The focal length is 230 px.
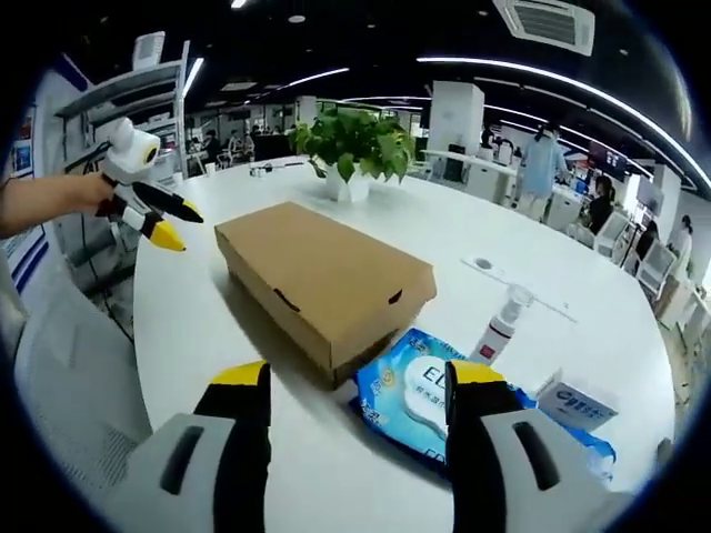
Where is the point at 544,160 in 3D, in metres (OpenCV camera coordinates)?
(1.946, -1.059, 1.663)

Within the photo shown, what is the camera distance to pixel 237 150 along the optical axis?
16.119 feet

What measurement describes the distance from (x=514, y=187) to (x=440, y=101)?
354.7 cm

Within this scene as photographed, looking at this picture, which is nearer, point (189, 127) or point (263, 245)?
point (263, 245)

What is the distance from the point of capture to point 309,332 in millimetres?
183

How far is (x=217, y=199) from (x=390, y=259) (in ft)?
2.605

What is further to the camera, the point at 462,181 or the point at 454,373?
the point at 462,181

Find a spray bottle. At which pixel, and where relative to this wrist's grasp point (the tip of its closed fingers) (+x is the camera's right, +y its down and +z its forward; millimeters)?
[500,327], offset (122, 4, 55)

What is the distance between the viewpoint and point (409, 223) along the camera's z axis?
591mm

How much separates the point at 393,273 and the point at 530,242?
0.578 metres

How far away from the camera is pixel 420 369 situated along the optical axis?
0.201 meters

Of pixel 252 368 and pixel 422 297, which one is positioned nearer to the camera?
pixel 252 368

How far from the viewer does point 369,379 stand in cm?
18.5

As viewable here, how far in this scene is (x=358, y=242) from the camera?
0.290 meters

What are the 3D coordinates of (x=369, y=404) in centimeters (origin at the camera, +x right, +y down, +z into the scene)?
(1.1, 12.0, 17.3)

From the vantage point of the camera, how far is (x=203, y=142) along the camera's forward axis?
167.85 inches

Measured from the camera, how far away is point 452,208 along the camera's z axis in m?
0.735

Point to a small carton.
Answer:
(578, 402)

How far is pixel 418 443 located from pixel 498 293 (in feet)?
1.028
